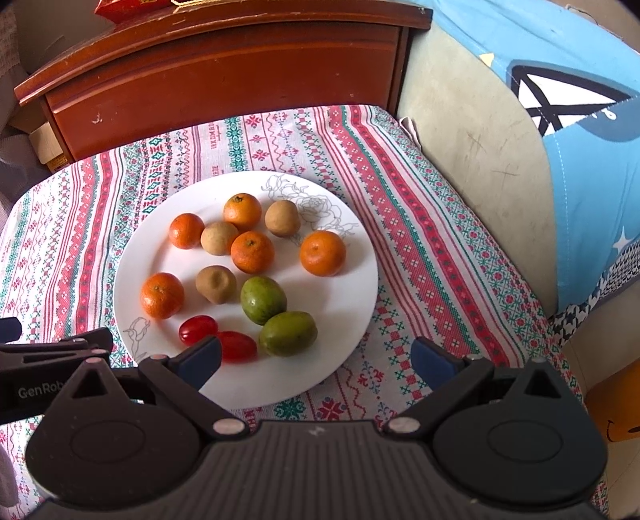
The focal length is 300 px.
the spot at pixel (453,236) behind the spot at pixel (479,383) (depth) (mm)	171
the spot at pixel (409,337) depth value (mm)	199
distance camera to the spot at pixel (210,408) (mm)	61
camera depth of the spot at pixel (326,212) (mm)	245
